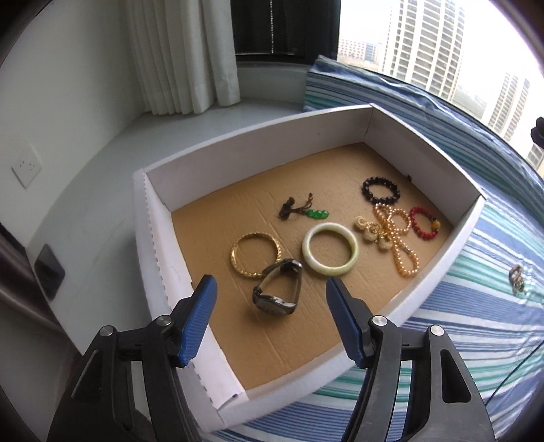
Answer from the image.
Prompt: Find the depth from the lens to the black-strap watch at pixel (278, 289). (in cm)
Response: 24.4 cm, roughly.

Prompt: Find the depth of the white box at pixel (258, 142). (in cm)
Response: 30.9 cm, roughly.

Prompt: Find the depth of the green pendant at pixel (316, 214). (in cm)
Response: 30.3 cm, roughly.

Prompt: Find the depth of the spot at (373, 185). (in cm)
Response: 34.6 cm, roughly.

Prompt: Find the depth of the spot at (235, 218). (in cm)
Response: 30.7 cm, roughly.

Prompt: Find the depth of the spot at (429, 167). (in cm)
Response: 30.2 cm, roughly.

